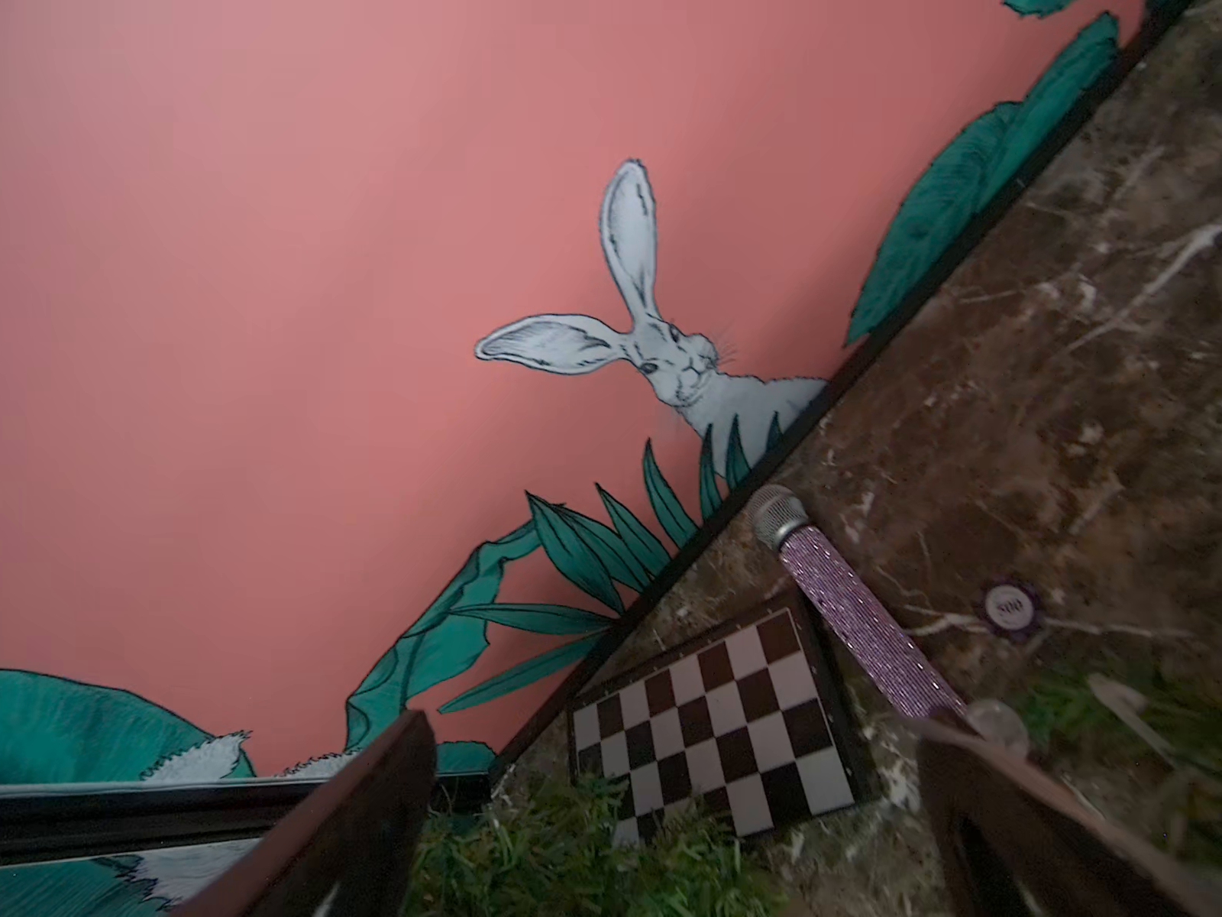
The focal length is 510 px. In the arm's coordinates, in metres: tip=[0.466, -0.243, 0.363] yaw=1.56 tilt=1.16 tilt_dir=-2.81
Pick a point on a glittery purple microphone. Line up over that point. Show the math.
Glittery purple microphone: at (903, 673)
Spot straight below the gripper: (1010, 779)
Error right in the image ≈ -0.041 m
Error up in the image ≈ 0.058 m
Image right, in the arm's axes = (cos(yaw), sin(yaw)) = (cos(1.56), sin(1.56)) = (0.011, 1.000)
Image up, in the arm's axes = (-sin(yaw), cos(yaw)) = (-1.000, 0.011)
Move = error right · image right + error up · image up = -0.041 · (0.011, 1.000) + 0.058 · (-1.000, 0.011) = (-0.058, -0.040) m
New position = tip + move = (0.466, -0.243) + (-0.058, -0.040) = (0.408, -0.283) m
Distance to move = √((-0.058)² + (-0.040)²) = 0.070 m
Lined up already (within 0.02 m)? 0.070 ≥ 0.02, so no
